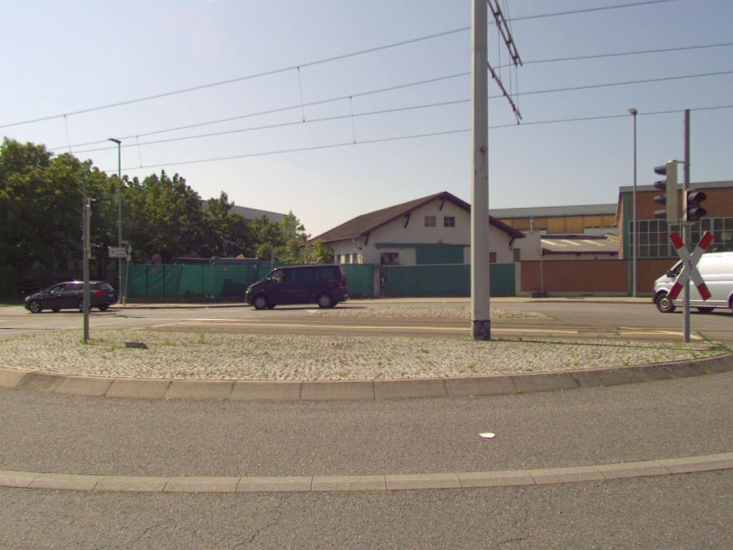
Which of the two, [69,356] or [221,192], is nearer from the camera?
[69,356]

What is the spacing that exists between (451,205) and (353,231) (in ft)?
26.4

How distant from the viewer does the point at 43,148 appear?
45.8 meters

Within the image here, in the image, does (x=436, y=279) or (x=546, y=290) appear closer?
(x=546, y=290)

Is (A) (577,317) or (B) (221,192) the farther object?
(B) (221,192)

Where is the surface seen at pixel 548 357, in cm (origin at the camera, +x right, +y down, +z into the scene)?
(235, 104, 810)

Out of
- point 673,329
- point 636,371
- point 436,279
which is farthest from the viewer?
point 436,279

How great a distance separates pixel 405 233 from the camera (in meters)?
47.0

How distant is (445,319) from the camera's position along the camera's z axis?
64.1 ft

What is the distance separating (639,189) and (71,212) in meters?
38.3

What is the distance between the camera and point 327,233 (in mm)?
64918

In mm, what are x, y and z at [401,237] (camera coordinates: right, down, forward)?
(2629, -2805, 46906)

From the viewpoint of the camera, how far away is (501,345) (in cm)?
1028

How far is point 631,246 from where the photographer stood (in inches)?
1326

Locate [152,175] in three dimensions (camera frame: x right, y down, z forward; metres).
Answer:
(-21.70, -9.84, 61.10)

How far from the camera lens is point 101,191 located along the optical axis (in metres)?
49.5

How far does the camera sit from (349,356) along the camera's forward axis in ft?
28.9

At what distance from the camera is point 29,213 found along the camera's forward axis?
42048 mm

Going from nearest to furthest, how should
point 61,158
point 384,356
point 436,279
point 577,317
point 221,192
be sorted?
point 384,356, point 577,317, point 436,279, point 61,158, point 221,192

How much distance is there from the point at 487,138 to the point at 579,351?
4888mm

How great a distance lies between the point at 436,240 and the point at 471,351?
128 ft

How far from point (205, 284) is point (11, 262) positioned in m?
20.2

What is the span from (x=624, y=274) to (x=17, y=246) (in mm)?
39714
